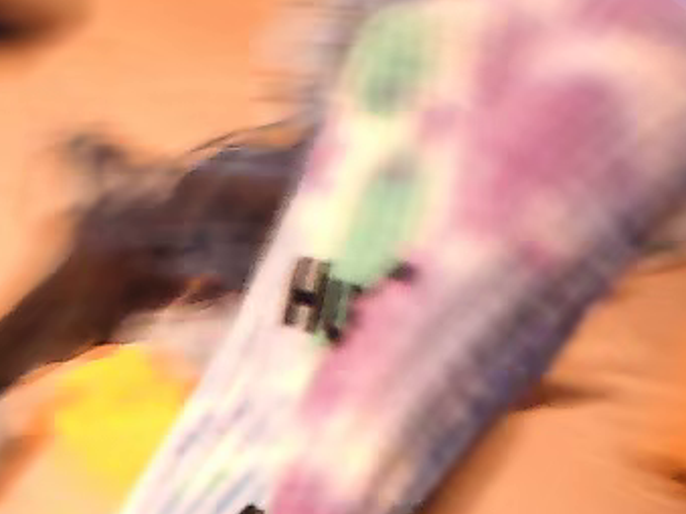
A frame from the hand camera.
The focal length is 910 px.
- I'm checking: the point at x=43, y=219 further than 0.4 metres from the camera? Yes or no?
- Yes
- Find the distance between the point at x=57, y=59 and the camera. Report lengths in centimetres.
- 62 centimetres
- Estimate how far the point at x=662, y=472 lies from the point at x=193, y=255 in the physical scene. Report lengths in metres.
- 0.22 metres
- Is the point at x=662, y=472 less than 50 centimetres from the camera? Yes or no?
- Yes
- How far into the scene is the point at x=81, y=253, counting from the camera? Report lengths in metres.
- 0.46 metres
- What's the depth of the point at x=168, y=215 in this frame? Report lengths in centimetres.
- 46 centimetres
